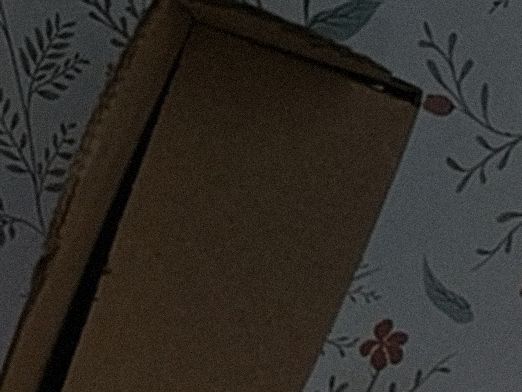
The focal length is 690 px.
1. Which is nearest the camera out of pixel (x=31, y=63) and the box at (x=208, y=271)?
Closer: the box at (x=208, y=271)
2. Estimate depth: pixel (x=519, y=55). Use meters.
I'd say 0.226 m.
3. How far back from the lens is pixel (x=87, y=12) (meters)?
About 0.217 m from the camera.
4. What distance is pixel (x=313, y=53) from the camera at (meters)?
About 0.128 m from the camera.
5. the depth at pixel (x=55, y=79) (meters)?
It's 0.221 m away.
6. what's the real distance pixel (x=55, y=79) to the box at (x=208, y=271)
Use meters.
Approximately 0.115 m.
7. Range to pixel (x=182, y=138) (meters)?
The depth is 0.130 m.
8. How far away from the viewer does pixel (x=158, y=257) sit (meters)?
Close to 0.135 m.
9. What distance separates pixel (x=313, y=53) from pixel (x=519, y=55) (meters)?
Looks like 0.129 m.
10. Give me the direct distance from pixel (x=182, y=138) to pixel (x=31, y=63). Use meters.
Roughly 0.113 m.
